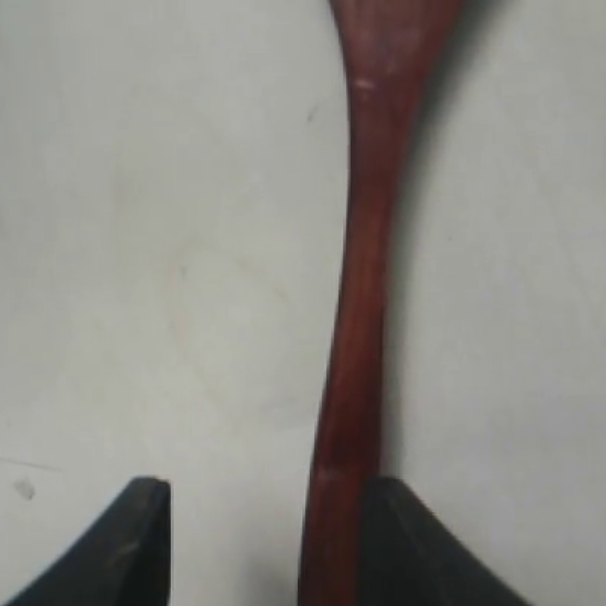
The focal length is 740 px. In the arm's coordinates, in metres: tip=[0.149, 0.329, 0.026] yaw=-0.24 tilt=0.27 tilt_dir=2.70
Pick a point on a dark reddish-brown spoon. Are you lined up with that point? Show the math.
Dark reddish-brown spoon: at (392, 38)
Going straight down, the gripper lands at: (304, 455)
Error right in the picture ≈ 0.012 m
Error up in the picture ≈ 0.076 m
Picture right, in the arm's axes = (cos(yaw), sin(yaw)) = (cos(-0.24), sin(-0.24)) = (0.971, -0.238)
Picture up, in the arm's axes = (-sin(yaw), cos(yaw)) = (0.238, 0.971)
Move = error right * picture right + error up * picture up = 0.012 * (0.971, -0.238) + 0.076 * (0.238, 0.971) = (0.030, 0.071) m
Goal = tip + move = (0.149, 0.329) + (0.030, 0.071) = (0.179, 0.400) m
Length of the move = sqrt(0.030^2 + 0.071^2) = 0.077 m
Lined up (within 0.02 m)? 0.077 >= 0.02, so no
